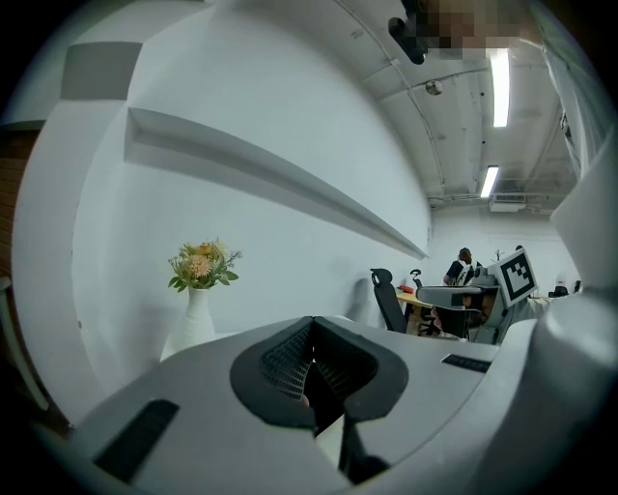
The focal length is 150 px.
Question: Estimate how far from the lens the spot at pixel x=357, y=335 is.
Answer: 2.9 in

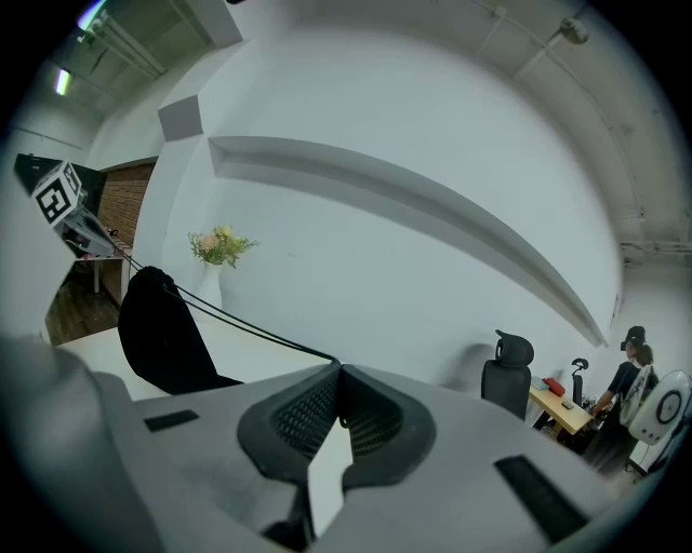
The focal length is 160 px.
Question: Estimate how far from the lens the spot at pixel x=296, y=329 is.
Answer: 28.7 in

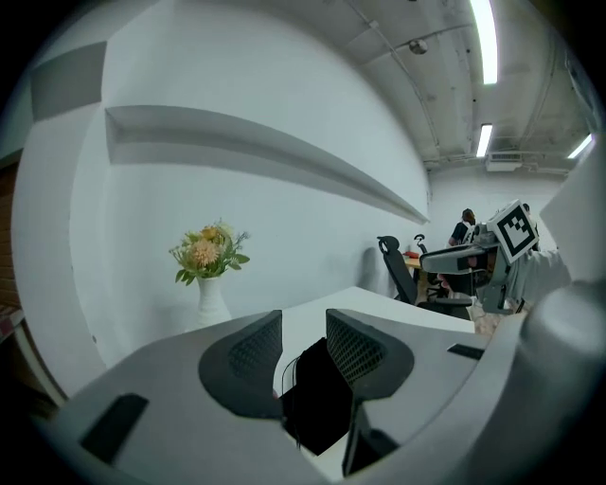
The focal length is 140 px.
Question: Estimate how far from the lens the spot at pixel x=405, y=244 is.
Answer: 81.7 in

